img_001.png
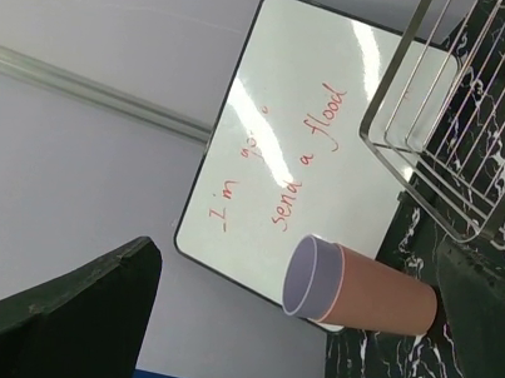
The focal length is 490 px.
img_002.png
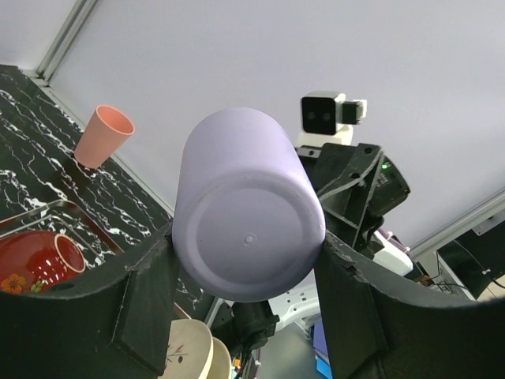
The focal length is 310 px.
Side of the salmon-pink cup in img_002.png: left.
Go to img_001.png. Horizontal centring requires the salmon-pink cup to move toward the left.
